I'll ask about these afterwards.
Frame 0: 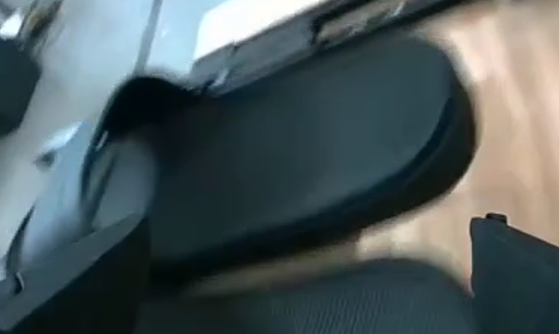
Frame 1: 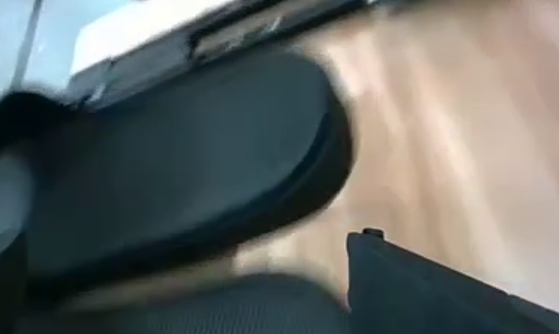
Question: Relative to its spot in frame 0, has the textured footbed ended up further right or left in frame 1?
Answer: left

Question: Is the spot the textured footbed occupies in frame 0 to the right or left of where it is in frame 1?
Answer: right

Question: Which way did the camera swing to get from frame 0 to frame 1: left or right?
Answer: right

